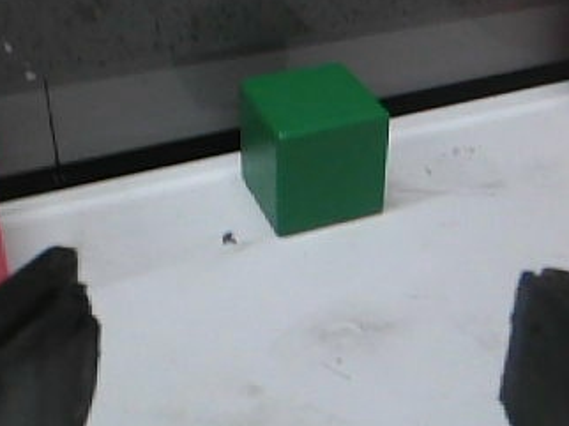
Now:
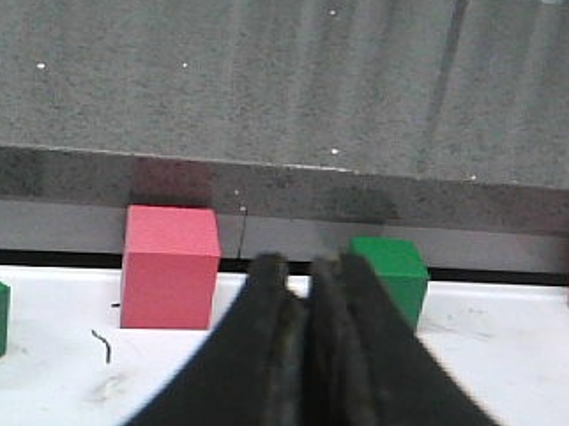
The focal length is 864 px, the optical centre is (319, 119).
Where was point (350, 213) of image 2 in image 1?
[227, 38]
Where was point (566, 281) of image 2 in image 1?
out of view
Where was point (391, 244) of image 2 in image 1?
[313, 76]
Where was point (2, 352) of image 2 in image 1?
out of view
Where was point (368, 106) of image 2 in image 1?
out of view
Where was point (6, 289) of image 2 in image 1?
out of view
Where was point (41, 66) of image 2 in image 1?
out of view
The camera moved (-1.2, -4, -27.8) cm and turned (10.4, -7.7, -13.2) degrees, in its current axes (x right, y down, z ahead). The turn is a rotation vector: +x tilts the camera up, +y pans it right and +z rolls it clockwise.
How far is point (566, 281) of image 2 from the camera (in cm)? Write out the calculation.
Same point in image 1: out of view, so can't triangulate
Estimated depth ≈ 72.3 cm
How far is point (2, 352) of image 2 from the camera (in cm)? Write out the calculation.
Same point in image 1: out of view, so can't triangulate
Estimated depth ≈ 52.7 cm
